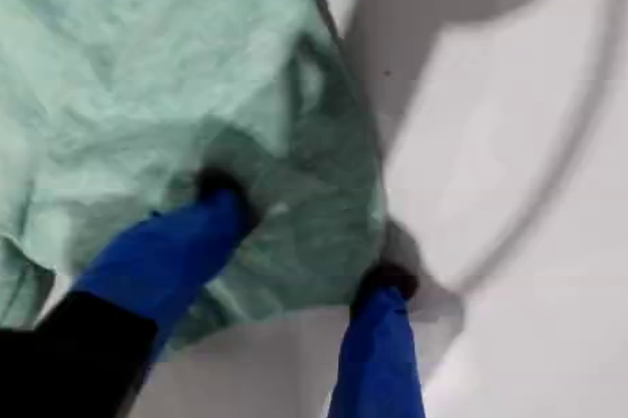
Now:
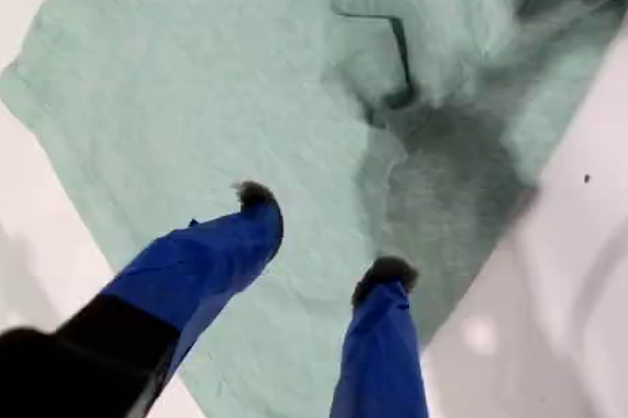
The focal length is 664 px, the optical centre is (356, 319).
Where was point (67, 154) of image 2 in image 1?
out of view
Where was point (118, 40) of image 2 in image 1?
out of view
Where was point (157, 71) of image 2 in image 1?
out of view
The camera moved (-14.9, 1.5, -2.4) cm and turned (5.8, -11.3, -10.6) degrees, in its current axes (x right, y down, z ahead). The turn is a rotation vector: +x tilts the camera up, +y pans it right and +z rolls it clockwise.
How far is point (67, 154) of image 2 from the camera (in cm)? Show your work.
Same point in image 1: out of view, so can't triangulate
Depth: about 35.8 cm
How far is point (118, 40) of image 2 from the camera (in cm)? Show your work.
Same point in image 1: out of view, so can't triangulate
Depth: about 31.8 cm
